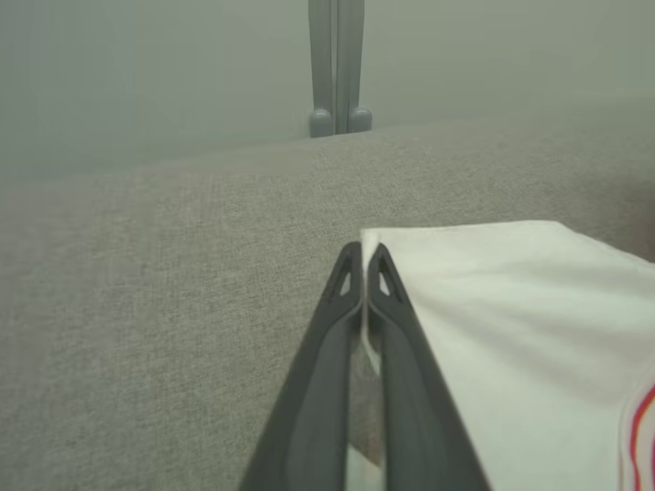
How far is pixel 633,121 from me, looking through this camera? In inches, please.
Close to 11.3 inches.
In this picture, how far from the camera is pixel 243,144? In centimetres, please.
Estimated at 56.7 centimetres.
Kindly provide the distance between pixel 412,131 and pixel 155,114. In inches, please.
15.9 inches or so.
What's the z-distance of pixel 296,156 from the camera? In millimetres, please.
256 millimetres or so.
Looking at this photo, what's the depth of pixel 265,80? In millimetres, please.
499 millimetres, roughly.
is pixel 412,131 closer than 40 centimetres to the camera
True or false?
True.
